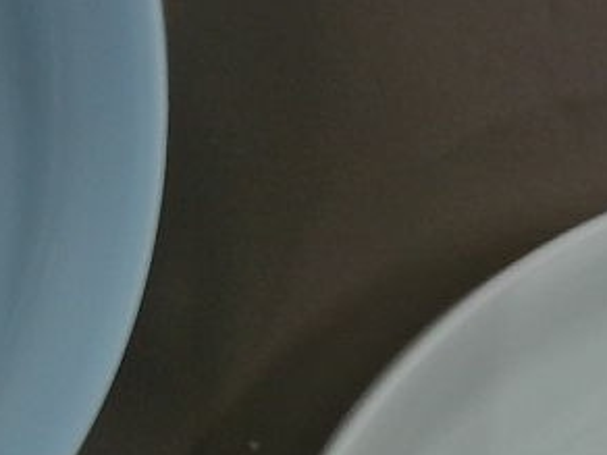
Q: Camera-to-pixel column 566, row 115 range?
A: 6.7 inches
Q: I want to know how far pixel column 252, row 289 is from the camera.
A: 6.3 inches
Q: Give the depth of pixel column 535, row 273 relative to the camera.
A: 6.2 inches
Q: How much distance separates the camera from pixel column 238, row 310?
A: 6.2 inches
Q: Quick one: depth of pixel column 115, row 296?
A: 5.1 inches
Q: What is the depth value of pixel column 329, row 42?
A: 6.2 inches
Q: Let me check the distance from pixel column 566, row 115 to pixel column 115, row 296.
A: 3.4 inches
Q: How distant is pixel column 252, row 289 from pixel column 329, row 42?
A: 1.6 inches
